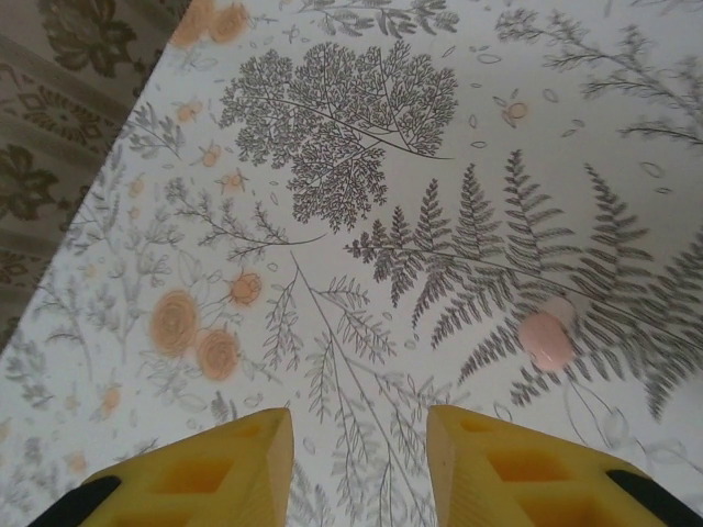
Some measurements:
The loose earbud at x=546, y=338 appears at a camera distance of 16.6 cm.
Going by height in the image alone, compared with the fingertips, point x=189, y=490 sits lower.
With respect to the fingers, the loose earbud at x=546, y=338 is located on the right.
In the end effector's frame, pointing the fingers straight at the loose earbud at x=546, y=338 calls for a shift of 7.4 cm right and 2.5 cm down.
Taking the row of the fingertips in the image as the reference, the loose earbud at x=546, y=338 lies above it.
